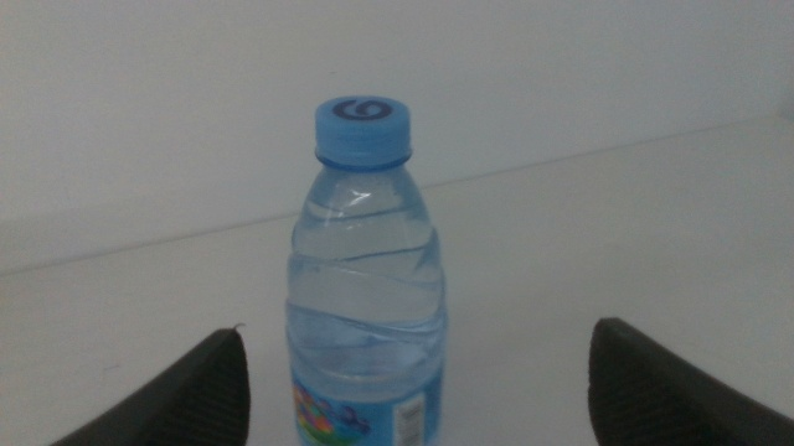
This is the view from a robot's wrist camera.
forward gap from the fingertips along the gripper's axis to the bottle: 0.069 metres
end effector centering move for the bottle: 0.011 metres to the left and 0.052 metres down
